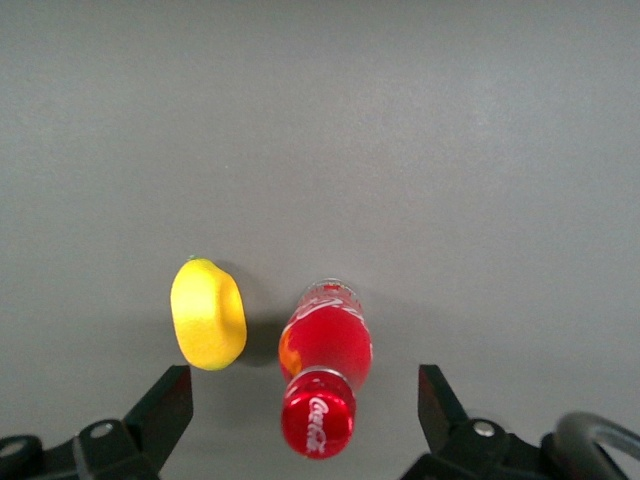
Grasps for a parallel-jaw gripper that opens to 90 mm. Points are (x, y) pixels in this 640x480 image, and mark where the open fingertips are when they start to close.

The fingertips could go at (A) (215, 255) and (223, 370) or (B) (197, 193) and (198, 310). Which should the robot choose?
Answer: A

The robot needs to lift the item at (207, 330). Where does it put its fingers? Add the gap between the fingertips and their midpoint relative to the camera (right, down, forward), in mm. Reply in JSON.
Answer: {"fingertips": [[164, 327], [259, 297]], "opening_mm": 78, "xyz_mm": [-86, 55, 295]}

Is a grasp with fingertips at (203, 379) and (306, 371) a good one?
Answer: No

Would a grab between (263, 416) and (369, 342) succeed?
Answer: Yes

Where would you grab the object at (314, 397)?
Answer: [[262, 379], [377, 388]]

